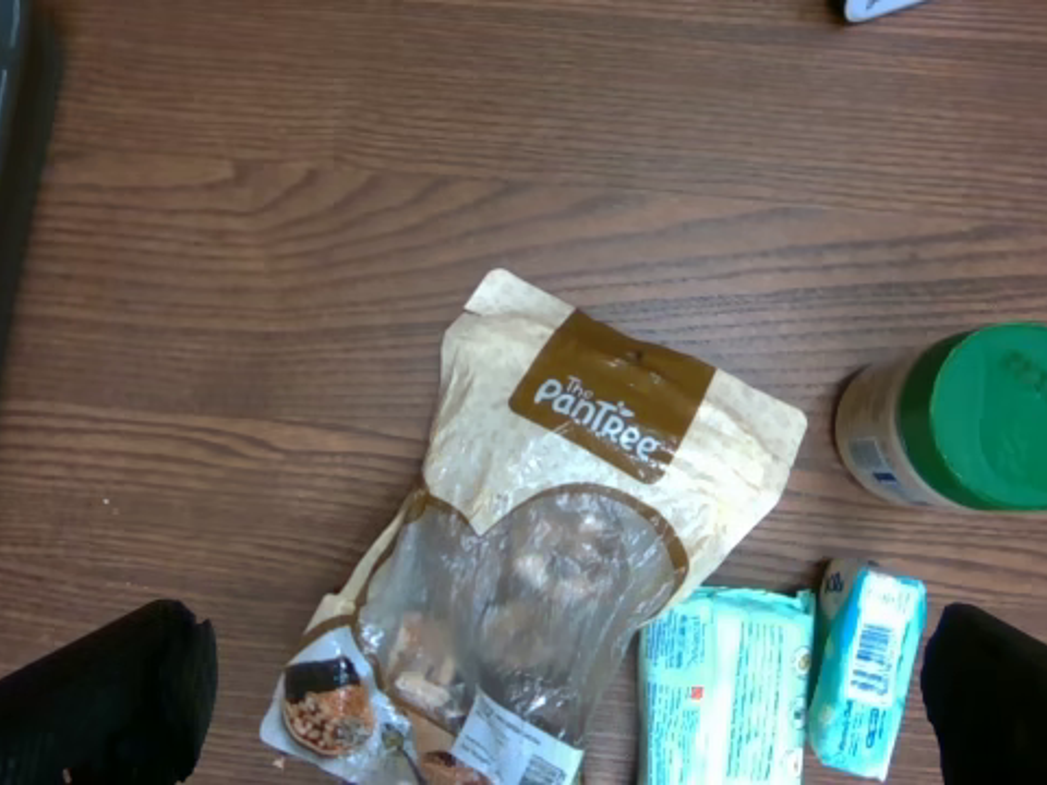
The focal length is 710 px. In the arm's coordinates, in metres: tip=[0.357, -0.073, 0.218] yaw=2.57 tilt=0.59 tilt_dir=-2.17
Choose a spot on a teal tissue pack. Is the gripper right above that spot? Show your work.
Teal tissue pack: at (871, 600)
Going straight down, the gripper lands at: (533, 545)
Offset right in the picture ≈ 0.128 m
Offset up in the picture ≈ -0.020 m
Picture right, in the arm's axes = (cos(yaw), sin(yaw)) = (cos(2.57), sin(2.57)) = (-0.841, 0.541)
Picture up, in the arm's axes = (-sin(yaw), cos(yaw)) = (-0.541, -0.841)
Move = offset right × picture right + offset up × picture up = 0.128 × (-0.841, 0.541) + (-0.020) × (-0.541, -0.841) = (-0.097, 0.086) m
Goal = tip + move = (0.357, -0.073) + (-0.097, 0.086) = (0.260, 0.013) m
Length of the move = √((-0.097)² + 0.086²) = 0.130 m
Lined up (within 0.02 m)? 0.130 ≥ 0.02, so no
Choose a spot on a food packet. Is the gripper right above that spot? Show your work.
Food packet: at (725, 646)
Going straight down, the gripper lands at: (533, 545)
Offset right in the picture ≈ 0.078 m
Offset up in the picture ≈ -0.041 m
Picture right, in the arm's axes = (cos(yaw), sin(yaw)) = (cos(2.57), sin(2.57)) = (-0.841, 0.541)
Picture up, in the arm's axes = (-sin(yaw), cos(yaw)) = (-0.541, -0.841)
Move = offset right × picture right + offset up × picture up = 0.078 × (-0.841, 0.541) + (-0.041) × (-0.541, -0.841) = (-0.043, 0.077) m
Goal = tip + move = (0.357, -0.073) + (-0.043, 0.077) = (0.314, 0.004) m
Length of the move = √((-0.043)² + 0.077²) = 0.088 m
Lined up (within 0.02 m)? 0.088 ≥ 0.02, so no
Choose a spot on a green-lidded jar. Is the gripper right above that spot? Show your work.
Green-lidded jar: at (976, 424)
Going straight down, the gripper lands at: (533, 545)
Offset right in the picture ≈ 0.151 m
Offset up in the picture ≈ 0.045 m
Picture right, in the arm's axes = (cos(yaw), sin(yaw)) = (cos(2.57), sin(2.57)) = (-0.841, 0.541)
Picture up, in the arm's axes = (-sin(yaw), cos(yaw)) = (-0.541, -0.841)
Move = offset right × picture right + offset up × picture up = 0.151 × (-0.841, 0.541) + 0.045 × (-0.541, -0.841) = (-0.151, 0.044) m
Goal = tip + move = (0.357, -0.073) + (-0.151, 0.044) = (0.206, -0.029) m
Length of the move = √((-0.151)² + 0.044²) = 0.157 m
Lined up (within 0.02 m)? 0.157 ≥ 0.02, so no
